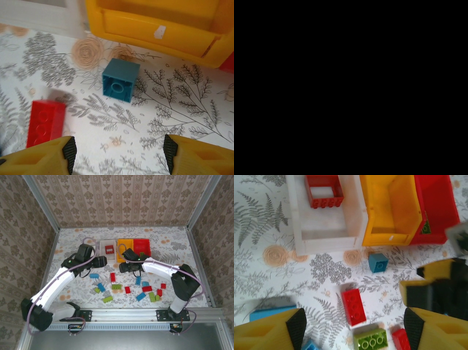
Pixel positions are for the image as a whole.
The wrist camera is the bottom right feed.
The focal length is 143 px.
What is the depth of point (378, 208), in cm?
34.8
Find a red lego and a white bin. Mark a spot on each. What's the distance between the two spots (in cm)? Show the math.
Red lego: pixel (354, 306), depth ≈ 26.8 cm
White bin: pixel (329, 243), depth ≈ 24.9 cm
Difference across the image ≈ 12.4 cm
Depth difference = 26.8 − 24.9 = 1.9 cm
Total distance = √(difference across the image² + depth difference²) = √(12.4² + 1.9²) = 12.5 cm
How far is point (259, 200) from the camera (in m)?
0.26
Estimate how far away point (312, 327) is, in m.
0.26
